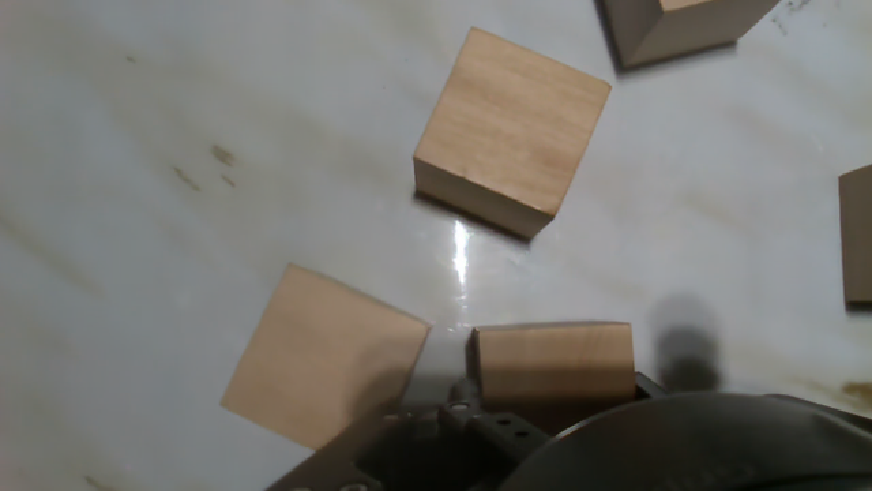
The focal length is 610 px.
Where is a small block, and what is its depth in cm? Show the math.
Position in the image: (324, 367)
Endpoints: (292, 440), (359, 294)
Apparent span = sqrt((359 - 292)^2 + (440 - 294)^2) = 161 px
Real span: about 4.9 cm
Depth = focal length * real span / apparent span = 610 * 4.9 / 161 = 18.6 cm
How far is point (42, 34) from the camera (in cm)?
25.0
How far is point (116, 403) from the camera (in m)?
0.235
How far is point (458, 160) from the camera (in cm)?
19.8
